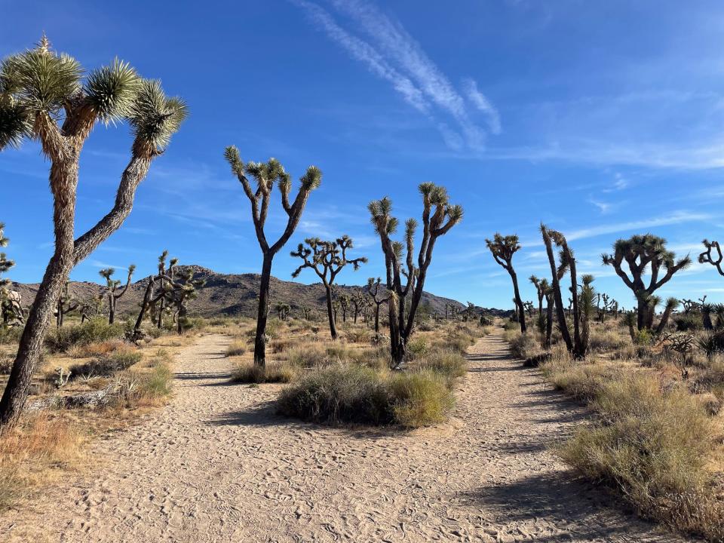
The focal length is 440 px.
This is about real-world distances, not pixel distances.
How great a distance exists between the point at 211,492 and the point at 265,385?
748cm

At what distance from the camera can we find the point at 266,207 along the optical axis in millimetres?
15062

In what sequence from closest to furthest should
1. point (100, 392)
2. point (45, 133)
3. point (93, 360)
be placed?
point (45, 133), point (100, 392), point (93, 360)

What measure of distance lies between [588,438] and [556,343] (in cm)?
1872

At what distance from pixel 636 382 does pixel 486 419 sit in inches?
115

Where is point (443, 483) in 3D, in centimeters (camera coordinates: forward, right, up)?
(537, 100, -260)

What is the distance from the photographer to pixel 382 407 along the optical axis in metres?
8.20

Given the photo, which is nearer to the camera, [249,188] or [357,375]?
[357,375]

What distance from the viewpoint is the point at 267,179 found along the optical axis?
15.1m

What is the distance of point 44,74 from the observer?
7.16m

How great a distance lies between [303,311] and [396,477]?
60328 millimetres

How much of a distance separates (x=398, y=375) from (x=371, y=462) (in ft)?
10.8

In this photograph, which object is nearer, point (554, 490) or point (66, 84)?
point (554, 490)

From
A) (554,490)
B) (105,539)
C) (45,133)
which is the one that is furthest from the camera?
(45,133)

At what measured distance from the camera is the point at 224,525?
4.32 m

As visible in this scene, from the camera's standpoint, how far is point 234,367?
587 inches

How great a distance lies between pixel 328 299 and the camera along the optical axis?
27859mm

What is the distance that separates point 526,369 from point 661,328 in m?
13.3

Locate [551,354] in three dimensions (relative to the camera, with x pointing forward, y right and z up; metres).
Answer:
(17.02, 7.37, -3.21)

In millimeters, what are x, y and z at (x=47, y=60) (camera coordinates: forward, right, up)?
(7309, -5258, 3520)

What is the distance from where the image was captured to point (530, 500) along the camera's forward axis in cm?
478

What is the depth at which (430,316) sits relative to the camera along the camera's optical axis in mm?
66812

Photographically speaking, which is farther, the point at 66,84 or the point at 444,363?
the point at 444,363
